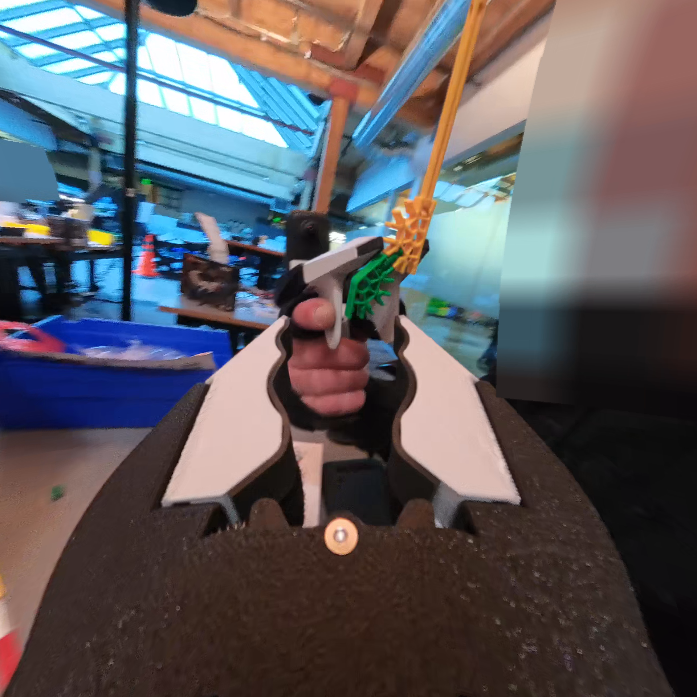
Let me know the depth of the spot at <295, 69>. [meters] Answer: 3.283m.
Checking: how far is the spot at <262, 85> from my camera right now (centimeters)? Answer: 443.9cm.
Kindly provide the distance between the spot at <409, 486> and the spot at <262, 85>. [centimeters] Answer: 608.6cm.
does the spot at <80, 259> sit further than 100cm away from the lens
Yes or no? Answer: Yes.
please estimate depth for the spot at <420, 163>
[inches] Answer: 158.9in.
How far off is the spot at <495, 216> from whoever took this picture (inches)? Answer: 102.6in.
